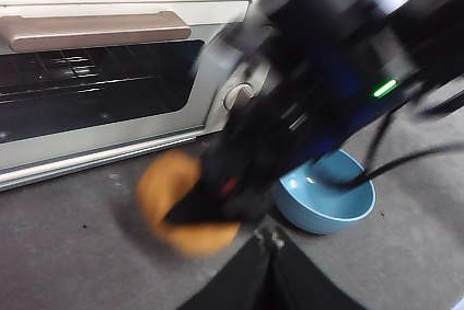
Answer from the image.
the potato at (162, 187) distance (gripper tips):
32 cm.
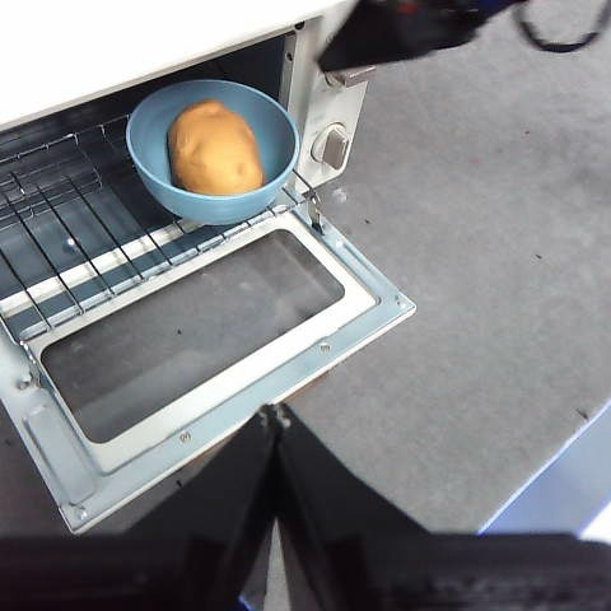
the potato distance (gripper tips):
31 cm.
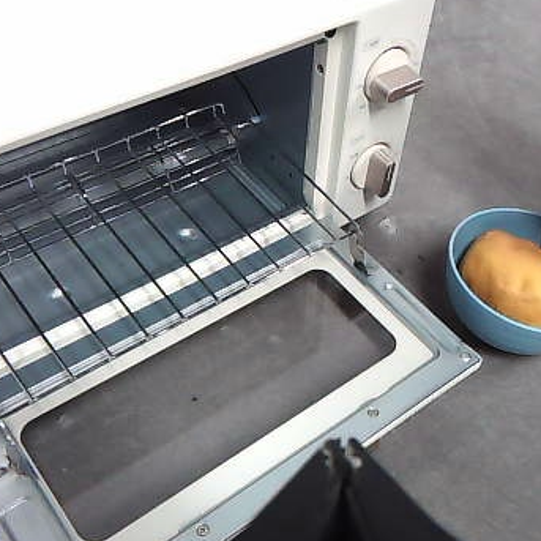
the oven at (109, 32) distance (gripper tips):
32 cm.
